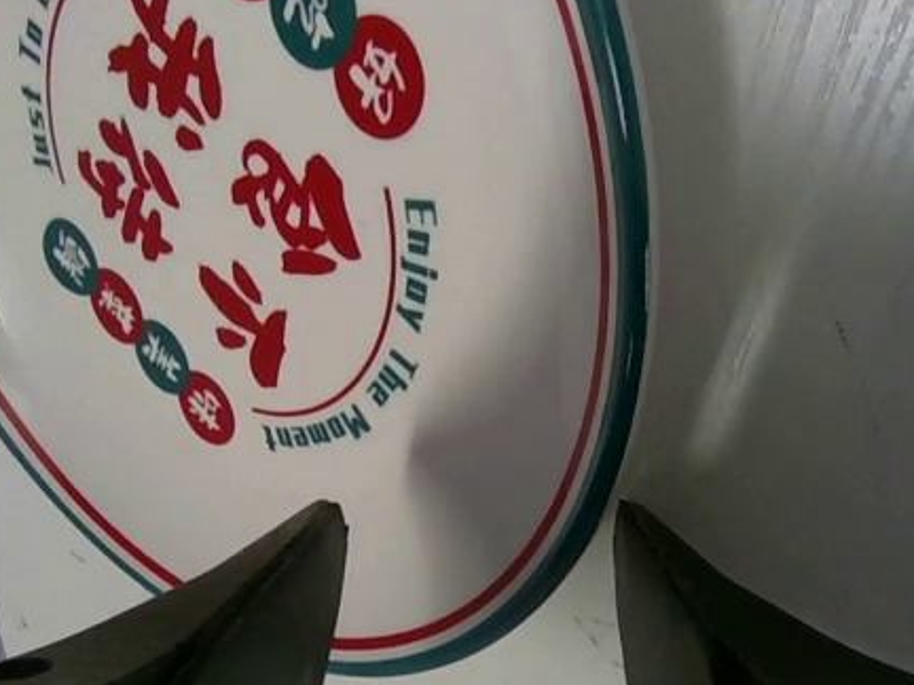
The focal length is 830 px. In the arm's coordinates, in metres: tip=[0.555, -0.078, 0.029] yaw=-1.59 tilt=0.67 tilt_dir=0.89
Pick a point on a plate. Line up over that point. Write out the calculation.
Plate: at (263, 204)
Going straight down, the gripper lands at: (518, 493)
Gap right in the image ≈ -0.058 m
Gap up in the image ≈ 0.048 m
Image right, in the arm's axes = (cos(yaw), sin(yaw)) = (cos(-1.59), sin(-1.59)) = (-0.019, -1.000)
Image up, in the arm's axes = (-sin(yaw), cos(yaw)) = (1.000, -0.019)
Move = gap right * image right + gap up * image up = -0.058 * (-0.019, -1.000) + 0.048 * (1.000, -0.019) = (0.049, 0.057) m
Target = tip + move = (0.555, -0.078) + (0.049, 0.057) = (0.604, -0.021) m
Distance to move = sqrt(0.049^2 + 0.057^2) = 0.075 m
Already lined up (within 0.02 m)? 0.075 >= 0.02, so no
